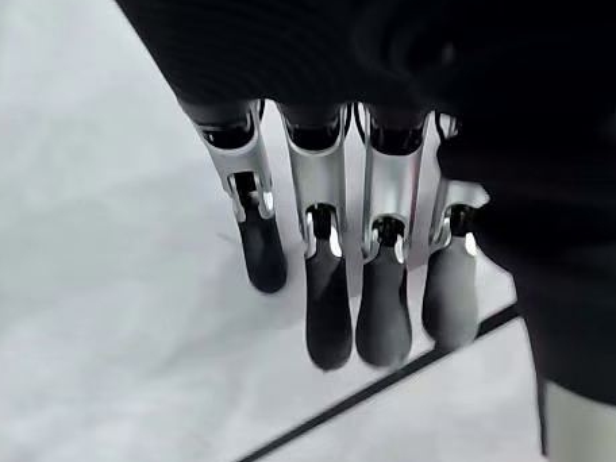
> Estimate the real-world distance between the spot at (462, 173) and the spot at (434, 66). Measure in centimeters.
1.8
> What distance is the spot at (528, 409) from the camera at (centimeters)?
15.6
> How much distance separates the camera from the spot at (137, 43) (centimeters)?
20.7
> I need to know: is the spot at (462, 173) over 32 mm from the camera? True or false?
true
